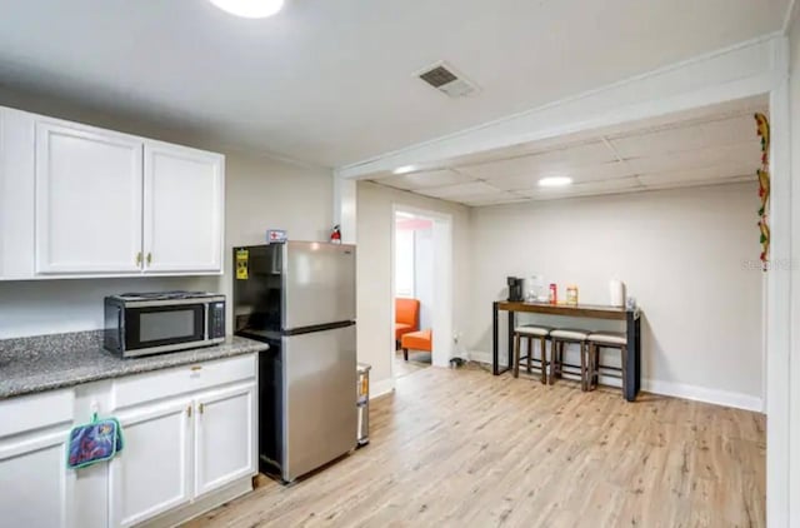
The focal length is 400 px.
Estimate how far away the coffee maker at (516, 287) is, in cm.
531.6
